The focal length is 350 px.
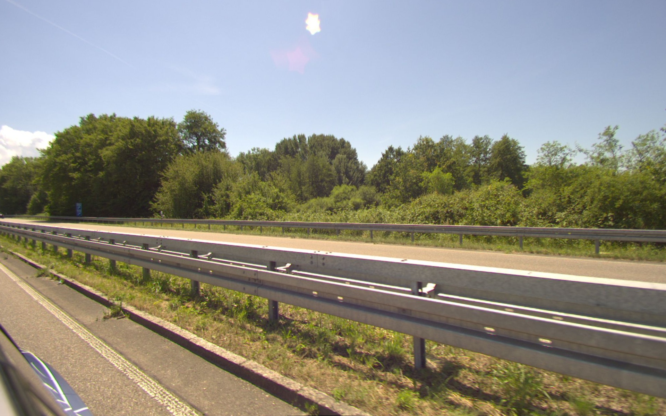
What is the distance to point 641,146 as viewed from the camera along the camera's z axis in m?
13.9

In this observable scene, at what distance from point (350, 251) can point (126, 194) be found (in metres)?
44.1

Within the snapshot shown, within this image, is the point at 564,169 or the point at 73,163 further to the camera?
the point at 73,163

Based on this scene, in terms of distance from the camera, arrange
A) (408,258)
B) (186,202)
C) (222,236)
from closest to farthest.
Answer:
(408,258) → (222,236) → (186,202)

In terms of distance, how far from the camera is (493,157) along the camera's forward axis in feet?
211

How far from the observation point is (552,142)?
14656 millimetres

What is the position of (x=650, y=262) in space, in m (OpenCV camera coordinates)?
(7.96, 1.33, 8.54)

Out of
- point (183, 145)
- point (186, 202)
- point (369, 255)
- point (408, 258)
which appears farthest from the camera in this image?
point (183, 145)

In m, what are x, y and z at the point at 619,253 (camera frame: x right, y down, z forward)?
(7.89, 1.24, 9.37)

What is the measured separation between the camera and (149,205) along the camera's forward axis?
4486 cm

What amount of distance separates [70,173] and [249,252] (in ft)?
172

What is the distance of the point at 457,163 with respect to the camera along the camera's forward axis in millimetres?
34414

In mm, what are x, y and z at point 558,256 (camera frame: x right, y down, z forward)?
(6475, 1356, 9713)

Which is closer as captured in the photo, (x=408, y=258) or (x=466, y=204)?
(x=408, y=258)

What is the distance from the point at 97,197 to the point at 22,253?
44920 mm

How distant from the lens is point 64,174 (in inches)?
2063

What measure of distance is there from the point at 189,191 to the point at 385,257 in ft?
103

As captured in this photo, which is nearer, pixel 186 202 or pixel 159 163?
pixel 186 202

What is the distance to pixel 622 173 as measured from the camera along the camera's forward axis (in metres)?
12.8

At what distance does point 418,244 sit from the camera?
13303 mm

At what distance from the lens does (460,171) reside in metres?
34.9

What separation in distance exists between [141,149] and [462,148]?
55.4 metres

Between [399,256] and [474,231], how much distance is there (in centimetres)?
365
